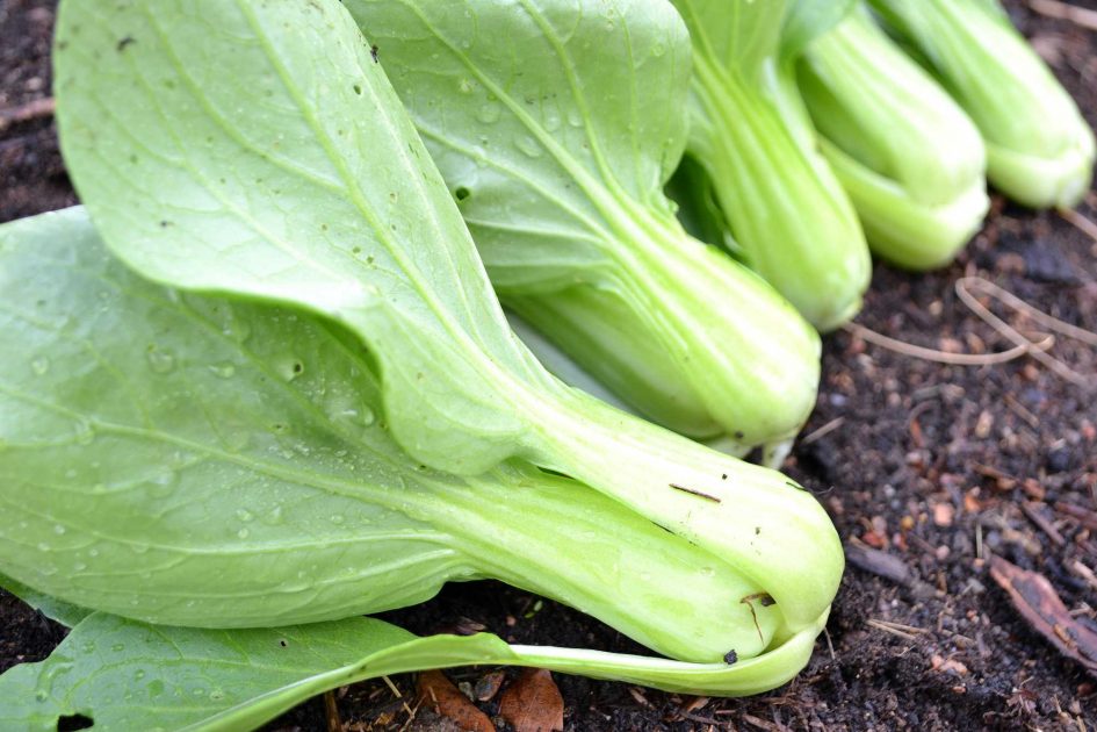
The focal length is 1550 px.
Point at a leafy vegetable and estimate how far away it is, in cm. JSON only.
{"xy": [895, 143], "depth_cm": 53.9}
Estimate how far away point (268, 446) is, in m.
0.397
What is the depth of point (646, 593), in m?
0.410
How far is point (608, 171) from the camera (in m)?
0.448
